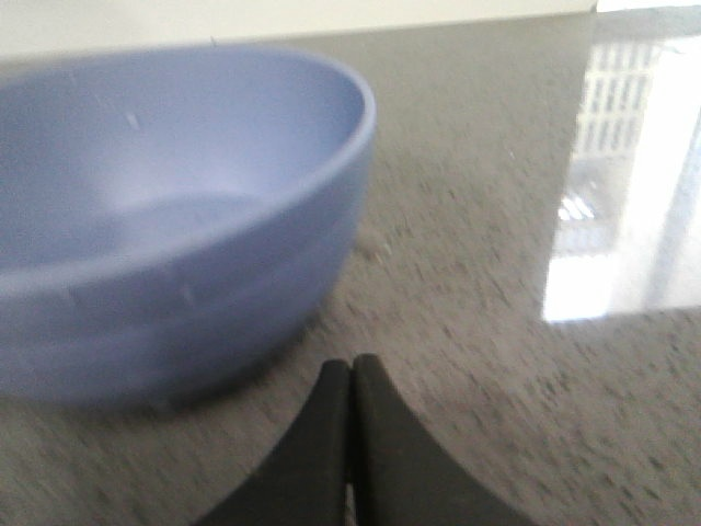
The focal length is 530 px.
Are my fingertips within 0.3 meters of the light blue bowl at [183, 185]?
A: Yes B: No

A

